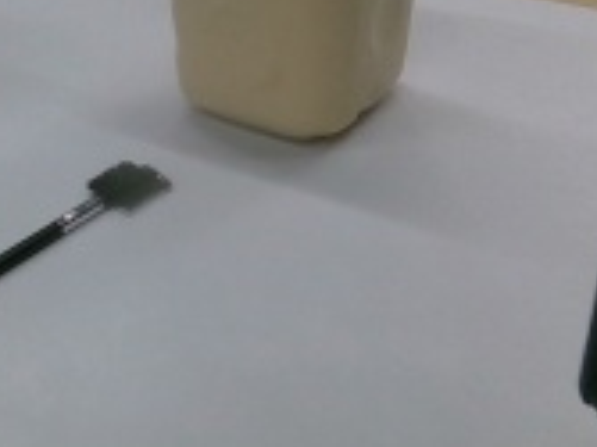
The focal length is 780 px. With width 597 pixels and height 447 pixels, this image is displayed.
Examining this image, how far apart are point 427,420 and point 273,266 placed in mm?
73

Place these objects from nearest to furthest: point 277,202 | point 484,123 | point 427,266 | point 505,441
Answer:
point 505,441
point 427,266
point 277,202
point 484,123

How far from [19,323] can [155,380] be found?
0.051 m

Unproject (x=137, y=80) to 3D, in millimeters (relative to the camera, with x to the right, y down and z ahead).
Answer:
(-79, -70, 373)

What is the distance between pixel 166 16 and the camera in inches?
17.11

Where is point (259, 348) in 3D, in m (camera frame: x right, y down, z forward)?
(-0.012, 0.037, 0.237)

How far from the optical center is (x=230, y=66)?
0.316 m

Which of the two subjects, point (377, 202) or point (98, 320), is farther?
point (377, 202)

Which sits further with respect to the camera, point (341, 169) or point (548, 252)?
point (341, 169)

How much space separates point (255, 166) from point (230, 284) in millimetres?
71

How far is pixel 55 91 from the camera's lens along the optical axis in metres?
0.363

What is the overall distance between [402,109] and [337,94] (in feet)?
0.163

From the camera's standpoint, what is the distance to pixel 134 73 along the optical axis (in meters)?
0.378

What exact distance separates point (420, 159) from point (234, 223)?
84 mm

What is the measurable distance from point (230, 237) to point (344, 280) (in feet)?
0.143

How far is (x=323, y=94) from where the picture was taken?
12.20 inches

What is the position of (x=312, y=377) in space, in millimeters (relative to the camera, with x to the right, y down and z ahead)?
(3, 44, 229)

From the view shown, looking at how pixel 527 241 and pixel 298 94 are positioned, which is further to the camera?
pixel 298 94

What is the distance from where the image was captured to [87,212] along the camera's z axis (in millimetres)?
285

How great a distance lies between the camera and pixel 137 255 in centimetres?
26.8

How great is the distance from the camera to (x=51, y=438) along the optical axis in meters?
0.206

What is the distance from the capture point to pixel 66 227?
0.277m

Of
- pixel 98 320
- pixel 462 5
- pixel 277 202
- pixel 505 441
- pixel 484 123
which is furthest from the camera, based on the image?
pixel 462 5
